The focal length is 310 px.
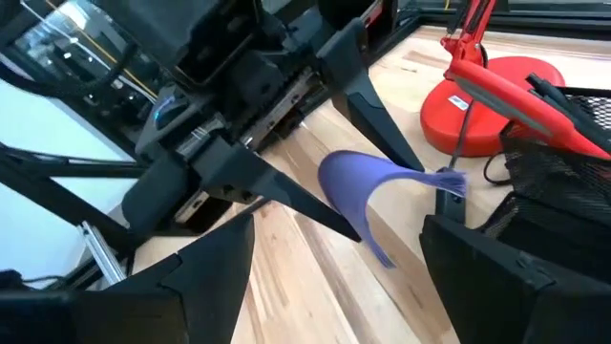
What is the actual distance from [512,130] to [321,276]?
229 mm

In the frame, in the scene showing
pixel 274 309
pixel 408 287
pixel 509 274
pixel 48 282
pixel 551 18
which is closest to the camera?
pixel 509 274

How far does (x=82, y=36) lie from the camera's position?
8.156 ft

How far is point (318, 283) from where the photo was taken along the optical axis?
0.333 metres

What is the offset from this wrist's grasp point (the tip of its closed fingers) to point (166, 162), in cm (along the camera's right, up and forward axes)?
(-8.3, 2.3, 4.5)

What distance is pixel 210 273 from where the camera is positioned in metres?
0.070

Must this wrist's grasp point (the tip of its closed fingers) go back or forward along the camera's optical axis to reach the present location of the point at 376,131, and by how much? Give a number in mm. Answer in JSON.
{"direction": "forward", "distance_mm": 48}

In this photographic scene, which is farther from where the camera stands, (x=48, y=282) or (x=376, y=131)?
(x=48, y=282)

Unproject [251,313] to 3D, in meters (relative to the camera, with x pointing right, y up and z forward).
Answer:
(-0.068, -0.162, 0.352)

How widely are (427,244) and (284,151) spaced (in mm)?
472

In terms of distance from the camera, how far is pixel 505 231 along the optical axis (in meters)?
0.263

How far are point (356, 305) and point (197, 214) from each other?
0.188m

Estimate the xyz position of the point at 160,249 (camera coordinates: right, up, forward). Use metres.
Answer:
(-0.274, -0.142, 0.561)

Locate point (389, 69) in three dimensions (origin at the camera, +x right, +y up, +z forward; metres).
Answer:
(0.140, 0.185, 0.560)

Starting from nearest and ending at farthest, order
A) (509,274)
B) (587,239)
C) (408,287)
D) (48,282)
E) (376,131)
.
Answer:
(509,274)
(376,131)
(587,239)
(408,287)
(48,282)

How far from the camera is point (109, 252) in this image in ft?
1.823

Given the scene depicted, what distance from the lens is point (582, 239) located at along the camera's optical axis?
0.750ft

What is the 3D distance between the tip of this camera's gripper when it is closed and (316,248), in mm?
268

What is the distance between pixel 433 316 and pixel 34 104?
3495 mm

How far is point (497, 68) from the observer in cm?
36.5

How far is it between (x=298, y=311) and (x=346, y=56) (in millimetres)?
261

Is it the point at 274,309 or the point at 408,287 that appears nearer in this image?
the point at 408,287

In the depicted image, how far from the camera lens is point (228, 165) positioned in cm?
15.0

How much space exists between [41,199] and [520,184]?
0.661m

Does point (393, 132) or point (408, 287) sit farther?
point (408, 287)

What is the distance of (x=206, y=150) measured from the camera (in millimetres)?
152

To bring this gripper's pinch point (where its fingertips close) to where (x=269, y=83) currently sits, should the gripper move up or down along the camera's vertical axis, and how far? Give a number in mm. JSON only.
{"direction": "up", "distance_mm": 64}
